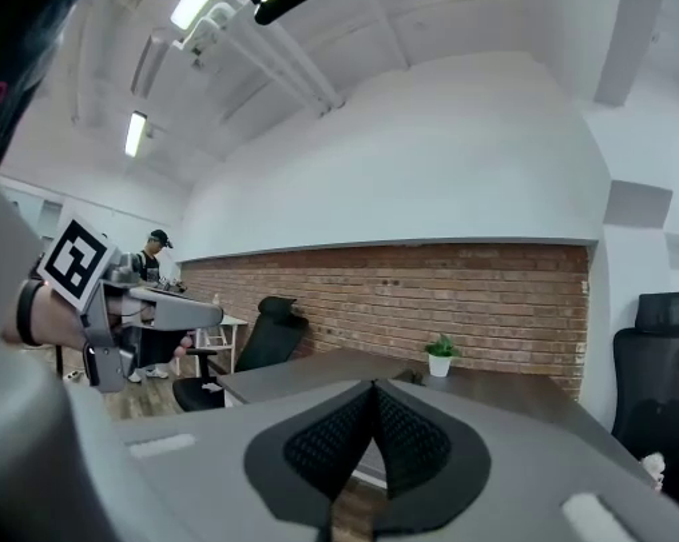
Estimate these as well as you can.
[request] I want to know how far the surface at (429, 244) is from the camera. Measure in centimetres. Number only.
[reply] 105.2
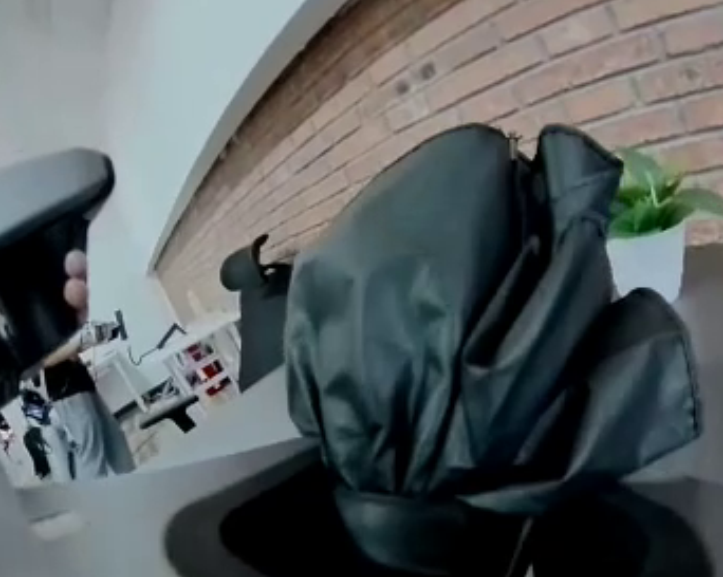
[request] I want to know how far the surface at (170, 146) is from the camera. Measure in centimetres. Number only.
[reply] 133.2
